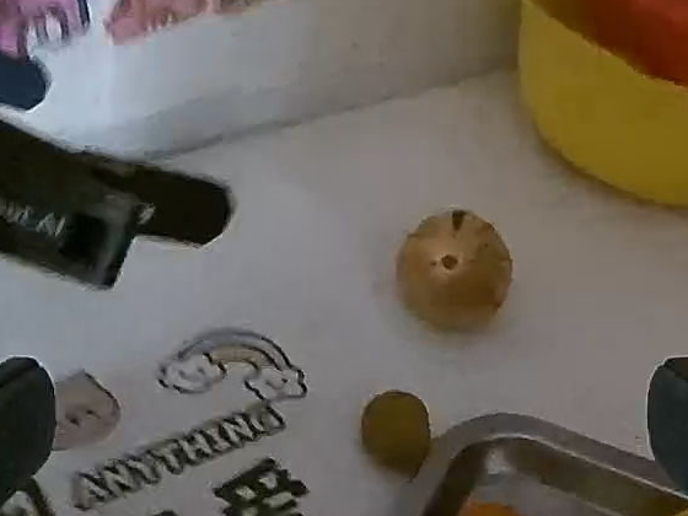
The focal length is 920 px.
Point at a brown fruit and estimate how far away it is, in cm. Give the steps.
Position in the image: (452, 265)
Edge pixels: (454, 210), (454, 329)
Apparent size = 329 − 210 = 119 px
Physical size ≈ 5.1 cm
Distance = focal length × physical size ÷ apparent size = 920 × 5.1 ÷ 119 = 39.4 cm
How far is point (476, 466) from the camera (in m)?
0.33
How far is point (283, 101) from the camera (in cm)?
49.3
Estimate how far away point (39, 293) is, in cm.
37.9
